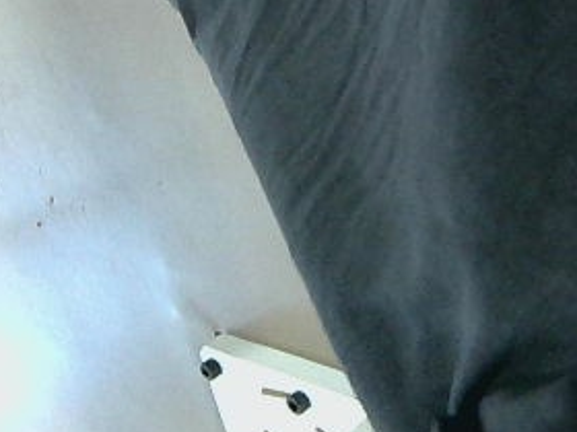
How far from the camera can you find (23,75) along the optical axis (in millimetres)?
487

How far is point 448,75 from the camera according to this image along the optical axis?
0.679 ft

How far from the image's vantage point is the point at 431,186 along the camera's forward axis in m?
0.22

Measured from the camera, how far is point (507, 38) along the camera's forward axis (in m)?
0.20

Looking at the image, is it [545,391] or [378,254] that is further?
[378,254]

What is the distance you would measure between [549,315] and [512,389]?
0.068 feet

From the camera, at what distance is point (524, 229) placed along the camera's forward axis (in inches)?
7.66

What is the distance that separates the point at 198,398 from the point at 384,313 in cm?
28.6

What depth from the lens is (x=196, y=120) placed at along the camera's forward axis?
1.318ft

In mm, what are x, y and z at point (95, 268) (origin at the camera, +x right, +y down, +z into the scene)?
(-101, 27, 532)

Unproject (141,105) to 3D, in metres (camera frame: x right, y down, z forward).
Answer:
(-0.064, -0.049, 0.426)

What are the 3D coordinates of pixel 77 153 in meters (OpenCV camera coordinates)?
(-0.103, -0.032, 0.487)

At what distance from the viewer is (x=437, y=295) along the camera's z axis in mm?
219

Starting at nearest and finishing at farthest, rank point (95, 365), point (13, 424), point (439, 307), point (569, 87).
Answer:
point (569, 87) → point (439, 307) → point (95, 365) → point (13, 424)

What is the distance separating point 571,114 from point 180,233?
0.941 ft

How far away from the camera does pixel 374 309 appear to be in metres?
0.25

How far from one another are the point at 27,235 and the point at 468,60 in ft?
1.36

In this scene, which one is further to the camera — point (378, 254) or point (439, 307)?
point (378, 254)

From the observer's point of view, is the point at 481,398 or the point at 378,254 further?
the point at 378,254

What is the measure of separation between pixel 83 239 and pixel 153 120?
0.12 m

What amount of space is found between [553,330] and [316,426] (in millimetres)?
258

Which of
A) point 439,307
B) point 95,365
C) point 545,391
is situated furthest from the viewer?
point 95,365

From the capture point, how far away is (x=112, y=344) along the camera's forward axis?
0.56m
